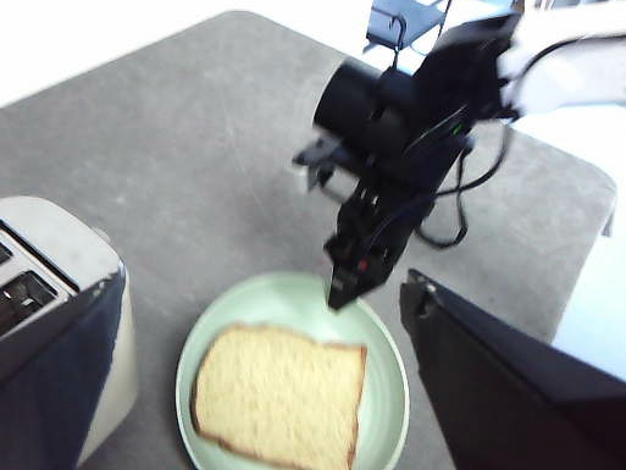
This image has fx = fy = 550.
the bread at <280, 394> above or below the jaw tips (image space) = below
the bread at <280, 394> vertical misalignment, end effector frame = down by 0.293 meters
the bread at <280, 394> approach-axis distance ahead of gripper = 0.292 meters
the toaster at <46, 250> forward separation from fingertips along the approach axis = 0.260 meters
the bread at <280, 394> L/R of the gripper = right
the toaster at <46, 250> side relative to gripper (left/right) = left
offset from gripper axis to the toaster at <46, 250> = left by 0.164 meters, down by 0.128 meters
